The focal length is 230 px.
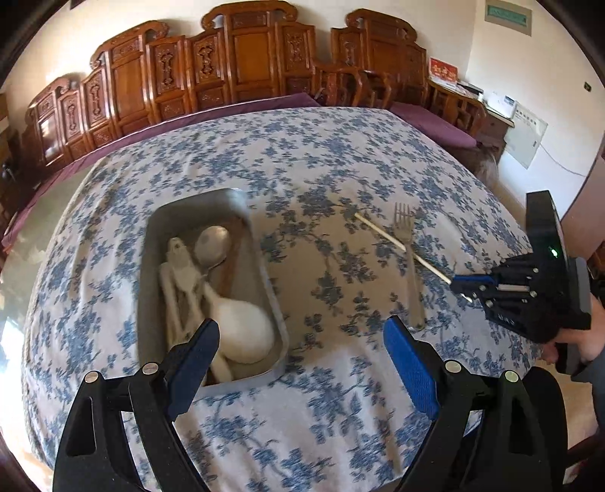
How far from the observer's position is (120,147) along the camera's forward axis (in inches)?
31.36

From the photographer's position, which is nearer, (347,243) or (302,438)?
(302,438)

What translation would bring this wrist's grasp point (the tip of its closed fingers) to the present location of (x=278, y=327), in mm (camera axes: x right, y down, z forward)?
(-23, 32, 84)

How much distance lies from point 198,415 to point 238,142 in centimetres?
49.3

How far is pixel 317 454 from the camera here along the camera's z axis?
0.143 meters

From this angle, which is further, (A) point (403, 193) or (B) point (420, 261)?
(A) point (403, 193)

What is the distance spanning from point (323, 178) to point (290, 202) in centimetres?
8.4

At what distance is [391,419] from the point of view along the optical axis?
16.0 cm

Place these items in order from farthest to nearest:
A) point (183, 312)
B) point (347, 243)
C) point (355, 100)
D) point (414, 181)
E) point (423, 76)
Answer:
point (423, 76) → point (355, 100) → point (414, 181) → point (347, 243) → point (183, 312)

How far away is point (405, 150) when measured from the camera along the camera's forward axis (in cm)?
45.9

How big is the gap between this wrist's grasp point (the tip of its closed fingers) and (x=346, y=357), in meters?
0.098

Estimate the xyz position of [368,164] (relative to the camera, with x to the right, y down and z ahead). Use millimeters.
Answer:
(125, -175, 402)

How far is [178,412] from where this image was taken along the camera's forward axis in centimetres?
6.2

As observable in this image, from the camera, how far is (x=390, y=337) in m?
0.108

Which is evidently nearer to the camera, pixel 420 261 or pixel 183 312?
pixel 183 312

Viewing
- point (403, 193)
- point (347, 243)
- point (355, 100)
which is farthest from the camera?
point (355, 100)

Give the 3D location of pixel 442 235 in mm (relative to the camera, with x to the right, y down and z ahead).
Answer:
(208, -33, 298)

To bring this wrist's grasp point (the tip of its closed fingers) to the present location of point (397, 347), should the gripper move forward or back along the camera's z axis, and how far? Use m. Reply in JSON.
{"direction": "back", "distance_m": 0.032}

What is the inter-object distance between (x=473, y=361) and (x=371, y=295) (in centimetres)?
14.8

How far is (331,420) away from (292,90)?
1.398m

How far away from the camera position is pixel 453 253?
27.8cm

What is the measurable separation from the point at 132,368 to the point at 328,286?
0.232 meters

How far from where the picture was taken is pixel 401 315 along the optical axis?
22.4 cm

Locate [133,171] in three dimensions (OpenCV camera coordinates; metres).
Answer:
(-0.385, -0.197, 0.402)

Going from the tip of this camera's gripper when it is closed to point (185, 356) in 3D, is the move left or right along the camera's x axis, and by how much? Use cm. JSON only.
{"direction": "left", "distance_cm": 4.8}

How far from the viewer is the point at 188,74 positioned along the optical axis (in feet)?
2.735

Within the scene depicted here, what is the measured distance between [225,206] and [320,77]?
44.73 inches
